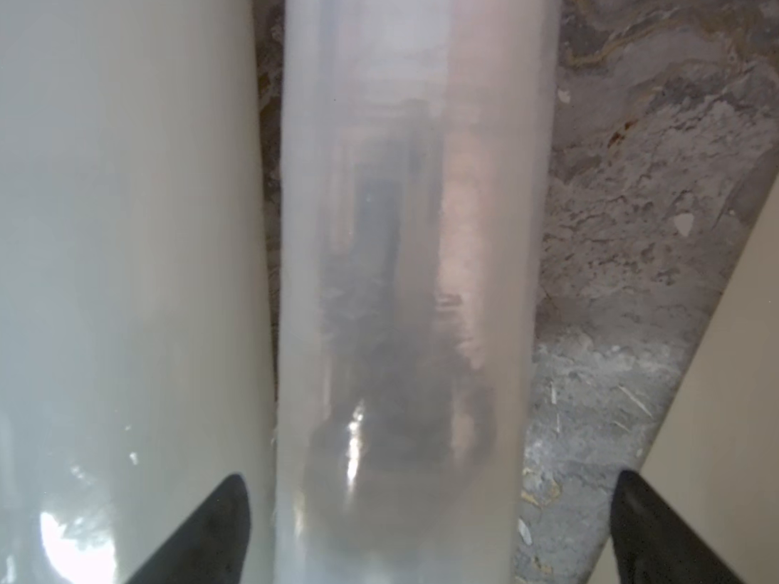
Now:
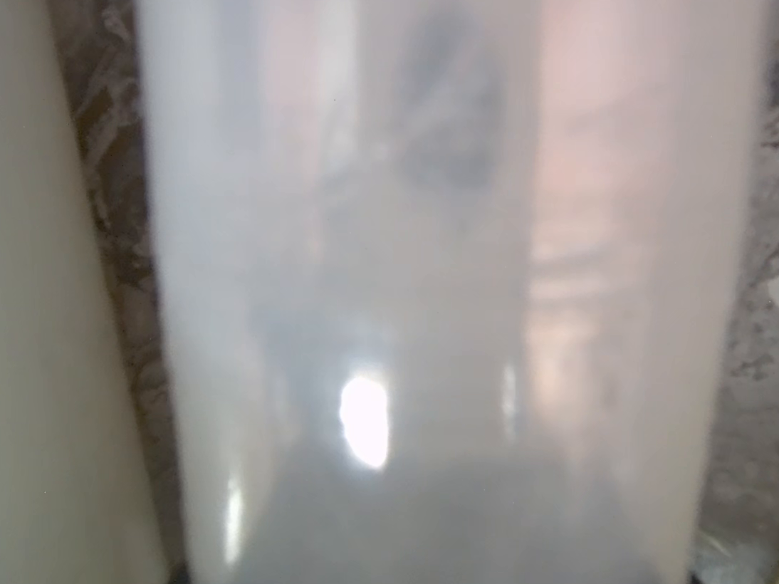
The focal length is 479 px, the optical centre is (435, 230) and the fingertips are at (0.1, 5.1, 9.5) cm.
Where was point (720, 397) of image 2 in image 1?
[644, 295]
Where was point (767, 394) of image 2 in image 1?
[675, 295]
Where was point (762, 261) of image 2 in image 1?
[670, 203]
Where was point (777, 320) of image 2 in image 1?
[680, 244]
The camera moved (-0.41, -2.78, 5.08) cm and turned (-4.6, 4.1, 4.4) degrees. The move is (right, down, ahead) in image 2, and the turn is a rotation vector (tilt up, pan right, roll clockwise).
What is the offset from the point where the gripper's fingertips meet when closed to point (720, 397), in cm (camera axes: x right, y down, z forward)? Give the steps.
Match in image 1: (644, 295)
Lens distortion: small
Corrected for the turn = (644, 295) rotated by (4.6, -4.1, -4.4) degrees = (606, 241)
Parallax in y = 241 - 397 = -156 px
Pixels from centre = 241 - 230 = 11 px
Depth = (focal length · move down - pixels from centre · move ahead) / parallax = (479 · (-2.78) - 11 · 5.08) / (-156) = (-1331.62 - 55.88) / (-156) = -1387.5 / (-156) = 8.9 cm
Right of the camera ≈ 5.3 cm
Down from the camera ≈ 2.9 cm
From the fingertips = (right, down, depth) - fingertips = (5.3, 2.9, 8.9) - (0.1, 5.1, 9.5) = (5.2, -2.2, -0.6) cm
Between the fingers? no
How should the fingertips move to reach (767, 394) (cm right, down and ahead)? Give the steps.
Match in image 1: (675, 295)
Lens distortion: small
Corrected for the turn = (675, 295) rotated by (4.6, -4.1, -4.4) degrees = (635, 238)
Parallax in y = 238 - 394 = -156 px
Pixels from centre = 238 - 230 = 8 px
Depth = (focal length · move down - pixels from centre · move ahead) / parallax = (479 · (-2.78) - 8 · 5.08) / (-156) = (-1331.62 - 40.64) / (-156) = -1372.26 / (-156) = 8.8 cm
Right of the camera ≈ 6.1 cm
Down from the camera ≈ 2.8 cm
From the fingertips = (right, down, depth) - fingertips = (6.1, 2.8, 8.8) - (0.1, 5.1, 9.5) = (6.0, -2.3, -0.7) cm
Between the fingers? no
